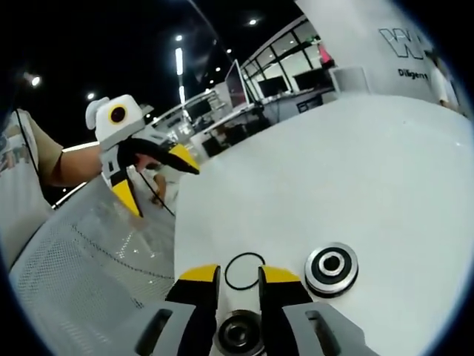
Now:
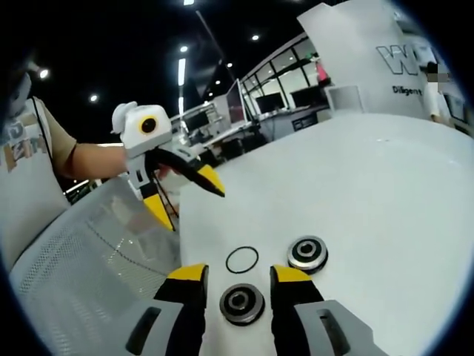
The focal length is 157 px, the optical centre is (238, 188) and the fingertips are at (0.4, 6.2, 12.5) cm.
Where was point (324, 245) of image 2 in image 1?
[355, 255]
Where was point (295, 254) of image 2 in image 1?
[315, 270]
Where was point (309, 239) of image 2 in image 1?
[334, 248]
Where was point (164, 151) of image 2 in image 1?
[137, 139]
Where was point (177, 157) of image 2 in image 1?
[149, 142]
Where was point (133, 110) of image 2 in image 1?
[104, 102]
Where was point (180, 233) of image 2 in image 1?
[175, 236]
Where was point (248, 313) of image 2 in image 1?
[250, 351]
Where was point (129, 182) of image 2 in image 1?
[103, 174]
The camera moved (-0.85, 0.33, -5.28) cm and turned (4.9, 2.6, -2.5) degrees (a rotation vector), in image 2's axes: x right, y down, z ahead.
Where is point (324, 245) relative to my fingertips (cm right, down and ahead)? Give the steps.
In image 1: (355, 255)
Lens distortion: too large to triangulate
Depth by eye ≈ 13.5 cm
Right of the camera ≈ 8.7 cm
Down from the camera ≈ 5.7 cm
From the fingertips = (right, down, depth) - fingertips = (8.7, 5.7, 13.5) - (0.4, 6.2, 12.5) = (8.3, -0.5, 1.0) cm
Between the fingers? no
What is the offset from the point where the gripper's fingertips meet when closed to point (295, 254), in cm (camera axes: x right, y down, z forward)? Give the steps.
In image 1: (315, 270)
Lens distortion: too large to triangulate
Depth by eye ≈ 14.2 cm
Right of the camera ≈ 5.7 cm
Down from the camera ≈ 6.6 cm
From the fingertips = (right, down, depth) - fingertips = (5.7, 6.6, 14.2) - (0.4, 6.2, 12.5) = (5.3, 0.4, 1.7) cm
Between the fingers? no
